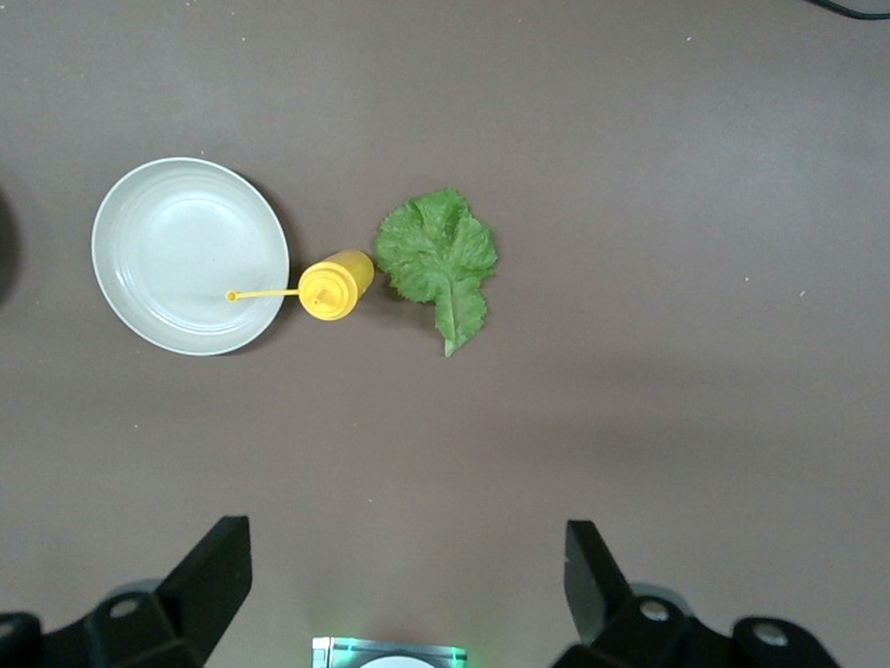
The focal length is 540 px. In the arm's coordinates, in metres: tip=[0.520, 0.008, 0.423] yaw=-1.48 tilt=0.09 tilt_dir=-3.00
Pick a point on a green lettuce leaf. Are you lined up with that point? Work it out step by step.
Green lettuce leaf: pixel (437, 256)
Going straight down, the gripper lands at: (432, 312)
Error right in the image ≈ 0.007 m
Error up in the image ≈ 0.061 m
Image right, in the arm's axes = (cos(yaw), sin(yaw)) = (cos(-1.48), sin(-1.48)) = (0.091, -0.996)
Image up, in the arm's axes = (-sin(yaw), cos(yaw)) = (0.996, 0.091)
Move = error right × image right + error up × image up = 0.007 × (0.091, -0.996) + 0.061 × (0.996, 0.091) = (0.061, -0.001) m
Goal = tip + move = (0.520, 0.008) + (0.061, -0.001) = (0.581, 0.007) m
Length of the move = √(0.061² + (-0.001)²) = 0.061 m
Lined up (within 0.02 m)? 0.061 ≥ 0.02, so no
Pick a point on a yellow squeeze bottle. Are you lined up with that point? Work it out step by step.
Yellow squeeze bottle: pixel (334, 285)
Going straight down, the gripper lands at: (432, 312)
Error right in the image ≈ -0.073 m
Error up in the image ≈ 0.047 m
Image right, in the arm's axes = (cos(yaw), sin(yaw)) = (cos(-1.48), sin(-1.48)) = (0.091, -0.996)
Image up, in the arm's axes = (-sin(yaw), cos(yaw)) = (0.996, 0.091)
Move = error right × image right + error up × image up = -0.073 × (0.091, -0.996) + 0.047 × (0.996, 0.091) = (0.040, 0.077) m
Goal = tip + move = (0.520, 0.008) + (0.040, 0.077) = (0.560, 0.085) m
Length of the move = √(0.040² + 0.077²) = 0.087 m
Lined up (within 0.02 m)? 0.087 ≥ 0.02, so no
